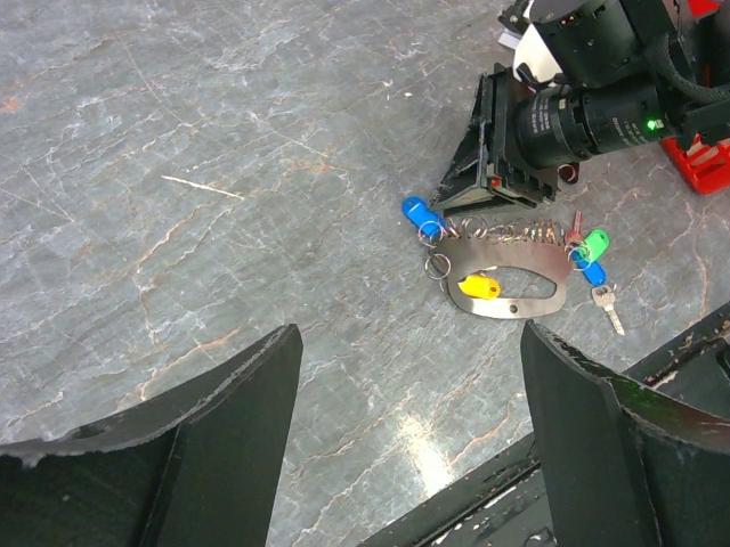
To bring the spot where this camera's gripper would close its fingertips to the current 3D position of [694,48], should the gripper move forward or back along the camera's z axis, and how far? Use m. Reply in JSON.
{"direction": "forward", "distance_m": 0.117}

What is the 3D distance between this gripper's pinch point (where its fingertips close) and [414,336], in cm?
27.4

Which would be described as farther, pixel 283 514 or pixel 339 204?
pixel 339 204

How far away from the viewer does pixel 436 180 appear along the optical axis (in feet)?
1.59

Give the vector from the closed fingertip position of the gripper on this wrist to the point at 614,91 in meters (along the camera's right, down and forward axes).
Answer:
(0.144, -0.135, 0.148)

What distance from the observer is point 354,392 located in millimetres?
394

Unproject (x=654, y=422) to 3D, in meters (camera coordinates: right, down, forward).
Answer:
(0.046, 0.024, 0.073)

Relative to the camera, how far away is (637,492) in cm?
6.9

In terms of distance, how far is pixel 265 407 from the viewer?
114 mm

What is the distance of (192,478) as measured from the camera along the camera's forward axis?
7.9 centimetres

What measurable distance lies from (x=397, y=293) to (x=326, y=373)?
9.2 centimetres

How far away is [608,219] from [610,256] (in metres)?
0.05

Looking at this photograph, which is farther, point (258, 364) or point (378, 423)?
point (378, 423)

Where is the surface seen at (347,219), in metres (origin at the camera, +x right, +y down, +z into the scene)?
(-0.015, -0.049, 0.451)

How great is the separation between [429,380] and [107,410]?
237 mm

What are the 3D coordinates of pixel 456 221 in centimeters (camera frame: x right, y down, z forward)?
(8.8, -5.0, 46.6)

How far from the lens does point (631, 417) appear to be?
0.08 meters

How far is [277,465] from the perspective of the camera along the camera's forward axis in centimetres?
12.6

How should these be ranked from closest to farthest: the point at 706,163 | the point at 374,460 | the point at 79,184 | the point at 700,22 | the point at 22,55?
the point at 700,22, the point at 374,460, the point at 79,184, the point at 22,55, the point at 706,163

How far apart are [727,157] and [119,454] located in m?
0.62

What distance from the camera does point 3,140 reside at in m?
0.42

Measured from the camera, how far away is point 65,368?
0.37 m

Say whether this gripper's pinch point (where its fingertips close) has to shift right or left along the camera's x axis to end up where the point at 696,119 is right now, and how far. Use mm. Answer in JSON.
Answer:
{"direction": "right", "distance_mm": 176}

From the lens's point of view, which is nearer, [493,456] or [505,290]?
[493,456]

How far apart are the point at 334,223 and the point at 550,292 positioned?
0.705 feet

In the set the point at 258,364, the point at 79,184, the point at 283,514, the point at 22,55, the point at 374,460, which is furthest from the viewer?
the point at 22,55

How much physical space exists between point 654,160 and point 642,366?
0.26m
